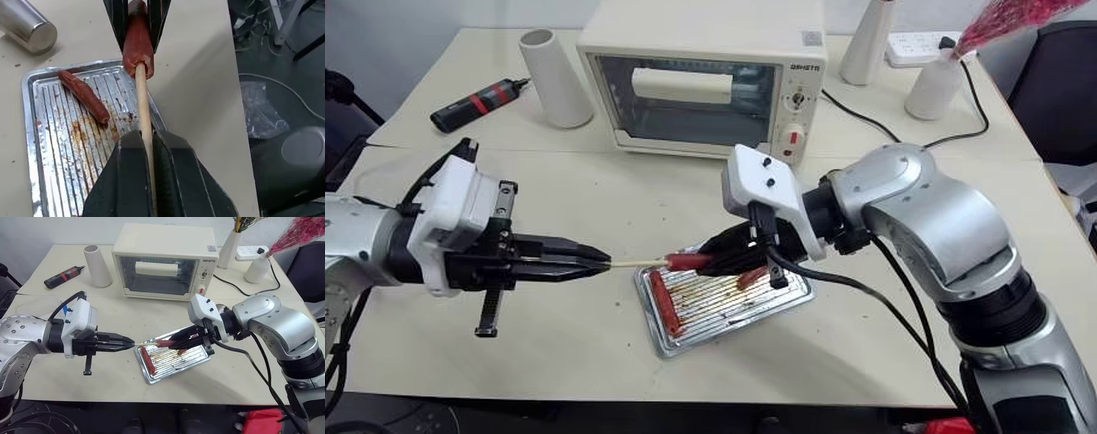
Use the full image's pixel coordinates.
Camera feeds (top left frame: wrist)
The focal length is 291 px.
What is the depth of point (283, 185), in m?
0.43
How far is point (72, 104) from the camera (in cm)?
32.0
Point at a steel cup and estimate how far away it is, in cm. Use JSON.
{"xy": [25, 21], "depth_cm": 36.0}
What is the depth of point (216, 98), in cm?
32.7
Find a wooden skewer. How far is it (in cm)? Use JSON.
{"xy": [142, 101], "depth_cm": 11.0}
